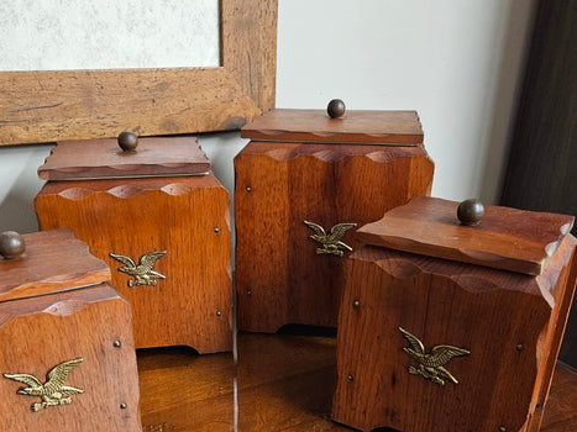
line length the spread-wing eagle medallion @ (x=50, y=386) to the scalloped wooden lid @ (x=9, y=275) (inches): 3
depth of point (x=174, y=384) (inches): 29
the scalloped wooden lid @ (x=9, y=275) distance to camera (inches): 23
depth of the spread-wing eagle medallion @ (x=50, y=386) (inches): 23
